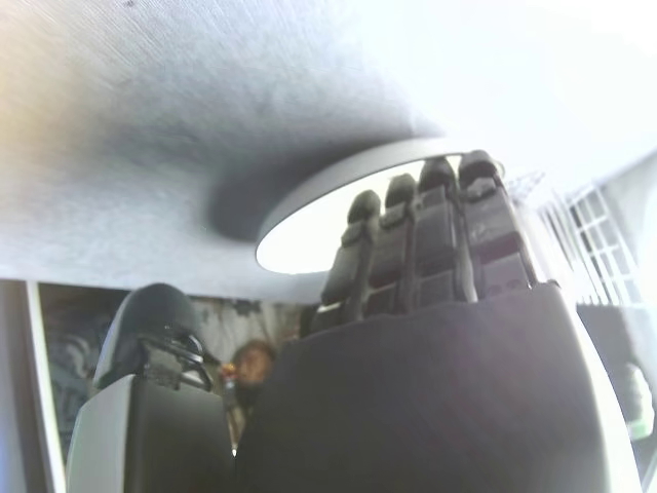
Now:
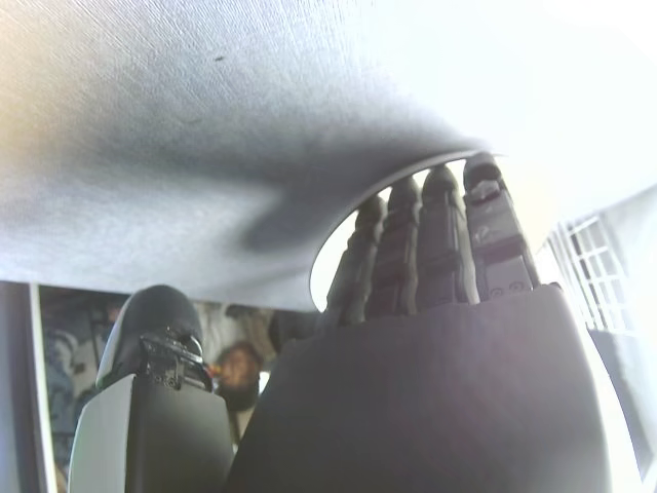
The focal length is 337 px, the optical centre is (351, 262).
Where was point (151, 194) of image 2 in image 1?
[104, 173]
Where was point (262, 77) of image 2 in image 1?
[184, 26]
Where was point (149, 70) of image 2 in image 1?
[57, 23]
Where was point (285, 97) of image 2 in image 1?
[217, 49]
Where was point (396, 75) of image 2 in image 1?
[336, 18]
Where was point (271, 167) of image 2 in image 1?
[225, 137]
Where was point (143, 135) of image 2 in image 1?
[73, 102]
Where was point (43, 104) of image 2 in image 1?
out of view
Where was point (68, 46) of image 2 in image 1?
out of view
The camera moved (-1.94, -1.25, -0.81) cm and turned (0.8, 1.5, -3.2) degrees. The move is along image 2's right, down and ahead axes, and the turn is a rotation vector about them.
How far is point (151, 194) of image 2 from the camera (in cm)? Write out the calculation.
In image 1: (104, 173)
Lens distortion: small
With the camera's turn undone = (104, 173) rotated by (-0.8, -1.5, 3.2) degrees = (97, 162)
Parallax in x = 97 - 151 = -54 px
Pixels from centre = 97 - 351 = -254 px
Depth = (focal length × move right - pixels from centre × move ahead) / parallax = (337 × (-1.94) - (-254) × (-0.81)) / (-54) = (-653.78 - 205.74) / (-54) = -859.52 / (-54) = 15.9 cm
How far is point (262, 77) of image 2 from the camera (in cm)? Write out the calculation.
In image 1: (184, 26)
Lens distortion: small
With the camera's turn undone = (184, 26) rotated by (-0.8, -1.5, 3.2) degrees = (188, 21)
Parallax in x = 188 - 262 = -74 px
Pixels from centre = 188 - 351 = -163 px
Depth = (focal length × move right - pixels from centre × move ahead) / parallax = (337 × (-1.94) - (-163) × (-0.81)) / (-74) = (-653.78 - 132.03) / (-74) = -785.81 / (-74) = 10.6 cm
